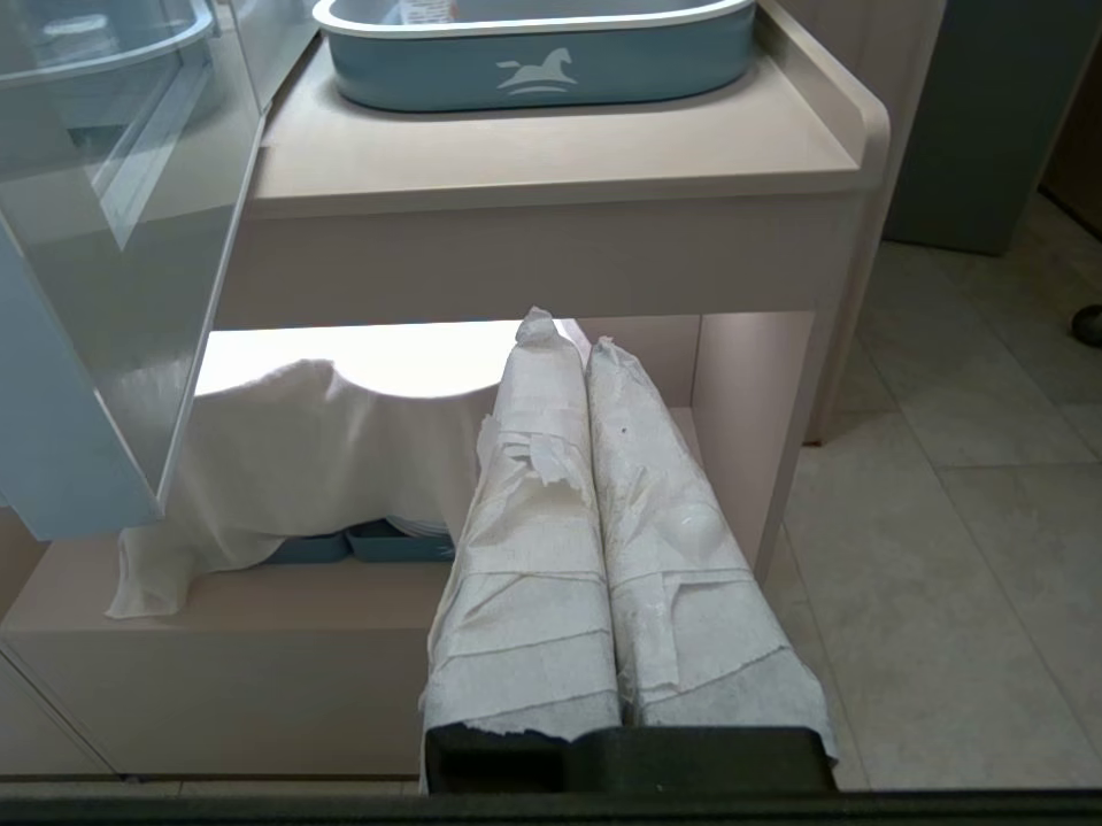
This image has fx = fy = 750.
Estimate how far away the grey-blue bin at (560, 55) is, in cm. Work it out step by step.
Real size ~ 31.3 cm
Edges: (331, 55), (750, 55)
Apparent size = 750 - 331 = 419 px
Distance = focal length * real size / apparent size = 750 * 31.3 / 419 = 56.0 cm
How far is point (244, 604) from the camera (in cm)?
82.7
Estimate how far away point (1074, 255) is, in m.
1.895
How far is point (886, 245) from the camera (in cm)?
195.7
